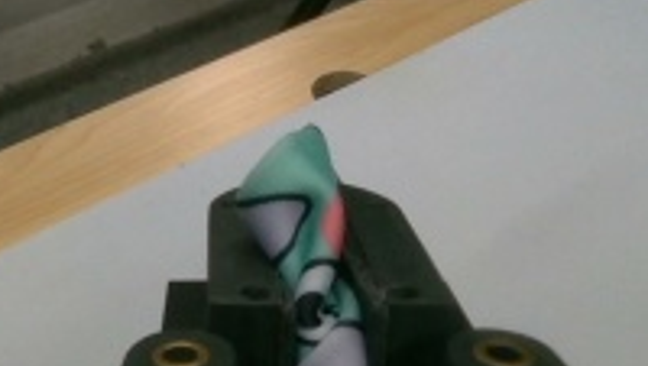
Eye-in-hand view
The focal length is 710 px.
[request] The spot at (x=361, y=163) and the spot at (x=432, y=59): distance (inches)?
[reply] ~4.7 inches
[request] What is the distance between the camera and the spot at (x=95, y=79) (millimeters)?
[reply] ~1410 millimeters
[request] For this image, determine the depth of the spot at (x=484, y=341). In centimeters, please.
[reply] ~7.8 centimeters
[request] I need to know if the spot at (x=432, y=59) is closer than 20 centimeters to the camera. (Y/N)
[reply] N
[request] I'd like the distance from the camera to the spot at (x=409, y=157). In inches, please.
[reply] ~16.8 inches
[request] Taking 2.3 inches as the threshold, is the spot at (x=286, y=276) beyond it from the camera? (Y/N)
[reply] Y
